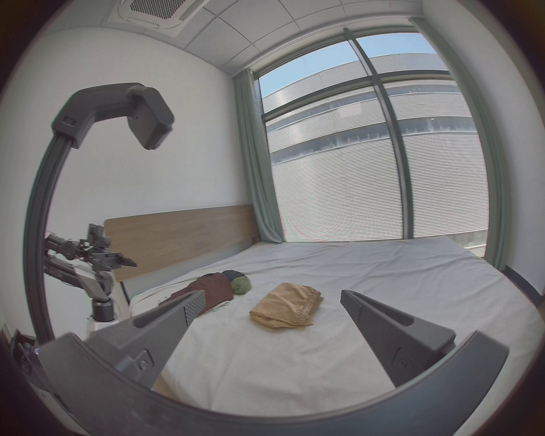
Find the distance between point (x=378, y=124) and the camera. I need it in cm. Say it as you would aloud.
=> One hundred eleven centimetres
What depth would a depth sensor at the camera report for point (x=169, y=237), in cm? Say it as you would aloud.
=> Ninety-five centimetres
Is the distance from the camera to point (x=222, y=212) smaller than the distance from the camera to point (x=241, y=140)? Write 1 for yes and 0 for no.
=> 1
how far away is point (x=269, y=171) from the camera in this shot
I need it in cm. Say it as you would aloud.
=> One hundred sixty-three centimetres
